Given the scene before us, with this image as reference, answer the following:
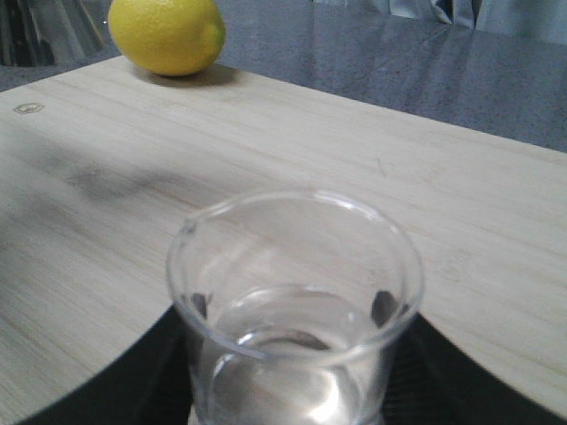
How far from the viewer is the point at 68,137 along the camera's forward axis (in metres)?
0.258

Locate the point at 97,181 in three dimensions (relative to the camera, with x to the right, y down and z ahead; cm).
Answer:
(-8.9, -1.5, 22.5)

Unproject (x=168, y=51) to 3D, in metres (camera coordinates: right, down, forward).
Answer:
(-0.076, -0.107, 0.307)

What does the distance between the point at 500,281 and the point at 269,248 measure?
0.331 feet

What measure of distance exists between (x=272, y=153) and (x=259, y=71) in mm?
188

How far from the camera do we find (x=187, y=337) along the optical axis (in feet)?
0.312

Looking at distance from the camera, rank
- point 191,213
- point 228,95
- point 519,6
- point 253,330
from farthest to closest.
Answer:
1. point 519,6
2. point 228,95
3. point 191,213
4. point 253,330

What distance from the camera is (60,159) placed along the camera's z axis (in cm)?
23.9

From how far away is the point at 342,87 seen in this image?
38.4cm

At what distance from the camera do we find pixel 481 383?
75 mm

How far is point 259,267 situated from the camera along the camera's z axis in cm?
11.6

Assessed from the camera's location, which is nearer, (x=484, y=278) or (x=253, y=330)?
(x=253, y=330)

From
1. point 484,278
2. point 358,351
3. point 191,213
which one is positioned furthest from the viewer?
point 191,213

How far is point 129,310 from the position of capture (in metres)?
0.159

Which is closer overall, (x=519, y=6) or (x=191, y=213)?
(x=191, y=213)

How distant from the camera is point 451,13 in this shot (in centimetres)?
55.7

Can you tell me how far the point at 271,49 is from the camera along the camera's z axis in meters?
0.467

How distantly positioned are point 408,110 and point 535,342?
231mm

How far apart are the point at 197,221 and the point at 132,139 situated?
90mm

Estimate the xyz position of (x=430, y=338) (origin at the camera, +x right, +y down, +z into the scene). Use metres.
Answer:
(0.028, 0.024, 0.089)

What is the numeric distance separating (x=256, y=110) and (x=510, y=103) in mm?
208
